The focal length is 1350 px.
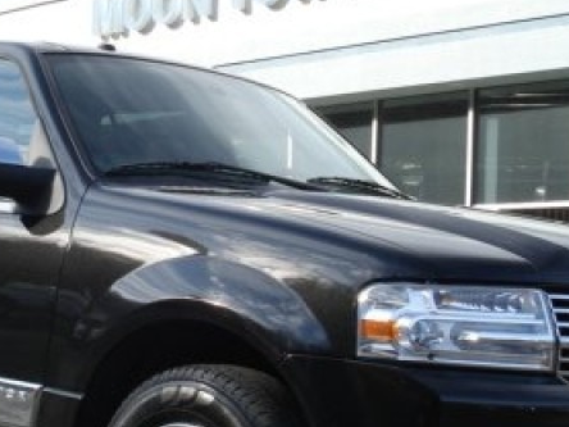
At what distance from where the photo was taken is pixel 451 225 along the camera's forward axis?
402cm

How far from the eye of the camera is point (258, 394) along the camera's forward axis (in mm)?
3671

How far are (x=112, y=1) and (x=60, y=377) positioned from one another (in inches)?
691

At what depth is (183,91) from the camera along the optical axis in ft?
16.8

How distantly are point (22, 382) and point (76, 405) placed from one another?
26cm

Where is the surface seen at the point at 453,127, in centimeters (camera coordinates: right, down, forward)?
(215, -110, 1750)

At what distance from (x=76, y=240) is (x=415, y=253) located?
1190 millimetres

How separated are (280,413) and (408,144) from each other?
14649mm

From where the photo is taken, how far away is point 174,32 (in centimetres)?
2020

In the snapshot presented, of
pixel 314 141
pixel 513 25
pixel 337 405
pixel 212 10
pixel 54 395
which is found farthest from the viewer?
pixel 212 10

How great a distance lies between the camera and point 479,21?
16.3m

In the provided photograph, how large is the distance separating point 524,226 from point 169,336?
1.13 metres

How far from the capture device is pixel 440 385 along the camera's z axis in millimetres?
3447

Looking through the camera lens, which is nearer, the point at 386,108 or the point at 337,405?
the point at 337,405

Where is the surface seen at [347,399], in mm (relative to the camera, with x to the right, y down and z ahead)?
(163, 479, 3495)

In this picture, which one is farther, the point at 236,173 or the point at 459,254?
the point at 236,173

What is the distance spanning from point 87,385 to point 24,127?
1.06m

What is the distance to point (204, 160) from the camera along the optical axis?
473cm

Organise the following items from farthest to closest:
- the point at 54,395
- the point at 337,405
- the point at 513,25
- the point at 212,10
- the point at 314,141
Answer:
the point at 212,10 > the point at 513,25 > the point at 314,141 > the point at 54,395 > the point at 337,405

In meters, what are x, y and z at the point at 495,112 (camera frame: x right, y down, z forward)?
(2.61, -1.26, 17.07)

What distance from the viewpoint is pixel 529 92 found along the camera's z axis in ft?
54.5

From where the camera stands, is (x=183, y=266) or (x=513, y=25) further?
(x=513, y=25)

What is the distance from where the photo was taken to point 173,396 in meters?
3.83
